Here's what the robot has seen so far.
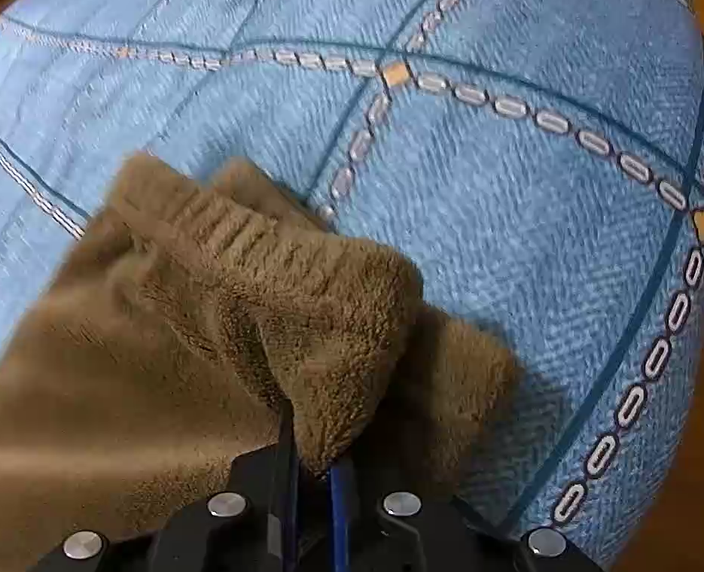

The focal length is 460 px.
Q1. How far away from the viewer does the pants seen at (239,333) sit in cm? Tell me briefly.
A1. Roughly 13.2 cm.

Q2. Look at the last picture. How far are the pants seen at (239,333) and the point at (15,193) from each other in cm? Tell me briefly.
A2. Best guess: 29.4 cm.

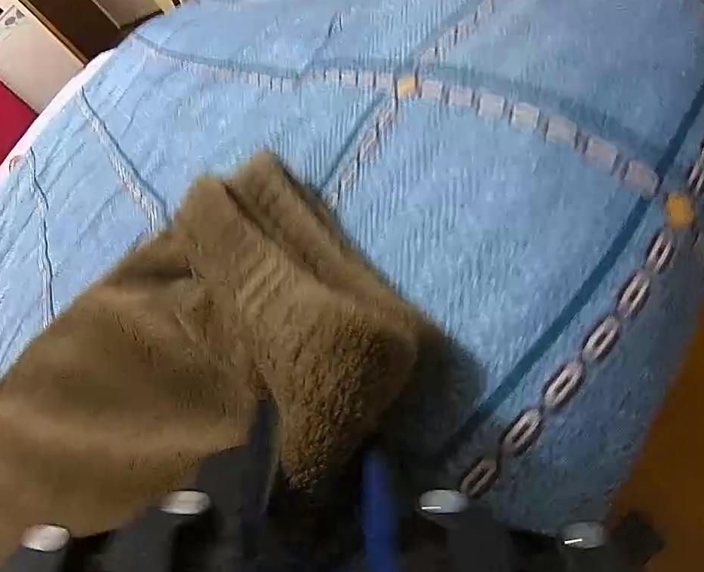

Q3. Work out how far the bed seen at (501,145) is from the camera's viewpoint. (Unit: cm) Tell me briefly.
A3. 15.3 cm from the camera.

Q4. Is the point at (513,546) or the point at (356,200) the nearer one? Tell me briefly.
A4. The point at (513,546), it seems.

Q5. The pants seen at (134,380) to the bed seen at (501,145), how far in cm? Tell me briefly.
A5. About 16.2 cm, straight-line.

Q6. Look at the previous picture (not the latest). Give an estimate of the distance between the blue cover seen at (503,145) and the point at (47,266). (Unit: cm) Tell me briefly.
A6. 26.0 cm

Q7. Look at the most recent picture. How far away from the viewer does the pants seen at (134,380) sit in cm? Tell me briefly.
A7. Roughly 16.1 cm from the viewpoint.

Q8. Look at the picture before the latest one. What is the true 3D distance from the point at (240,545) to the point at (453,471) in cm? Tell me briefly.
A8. I'd say 6.7 cm.

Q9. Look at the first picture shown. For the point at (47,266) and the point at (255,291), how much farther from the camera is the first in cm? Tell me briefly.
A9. Just about 11.2 cm.

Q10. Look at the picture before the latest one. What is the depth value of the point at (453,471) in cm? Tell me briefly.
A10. Somewhere near 11.6 cm.

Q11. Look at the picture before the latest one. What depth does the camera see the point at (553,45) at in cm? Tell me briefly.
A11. 15.0 cm.

